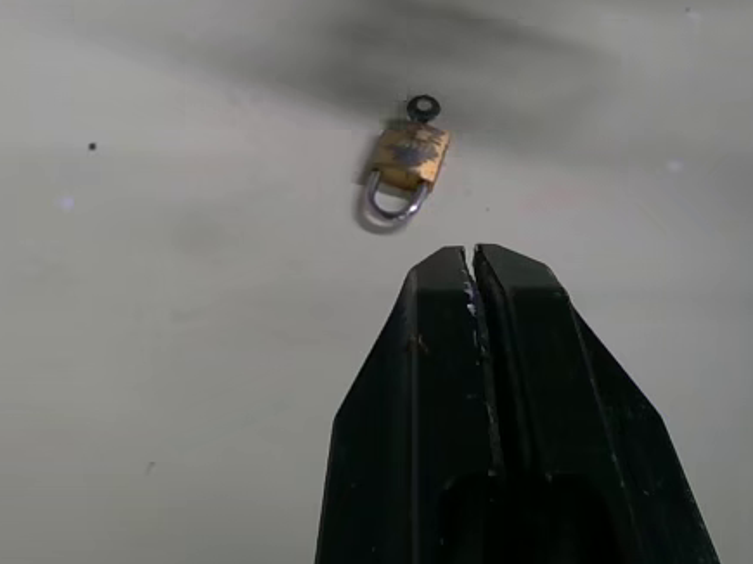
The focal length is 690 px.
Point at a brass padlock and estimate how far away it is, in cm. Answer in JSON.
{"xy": [409, 153], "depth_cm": 22.6}
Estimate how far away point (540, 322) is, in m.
0.072
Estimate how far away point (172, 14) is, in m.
0.268
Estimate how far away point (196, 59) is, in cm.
25.3
